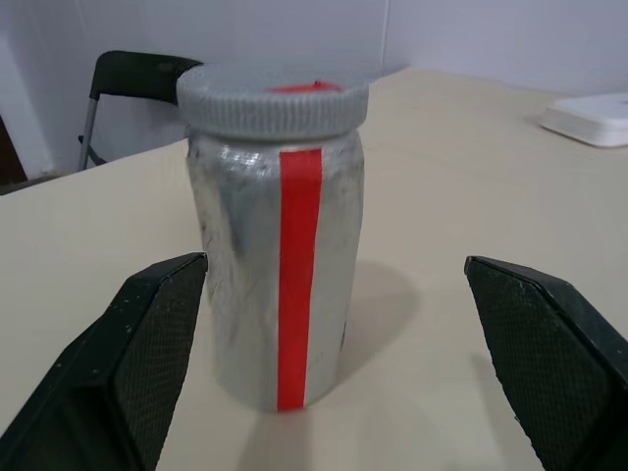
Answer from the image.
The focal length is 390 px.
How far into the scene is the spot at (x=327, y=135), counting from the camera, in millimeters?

approximately 95 mm

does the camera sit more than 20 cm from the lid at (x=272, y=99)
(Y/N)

N

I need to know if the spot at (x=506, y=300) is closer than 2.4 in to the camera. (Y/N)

N

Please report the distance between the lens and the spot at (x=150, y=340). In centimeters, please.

approximately 6.8 cm

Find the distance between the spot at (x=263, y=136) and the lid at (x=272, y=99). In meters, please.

approximately 0.009 m

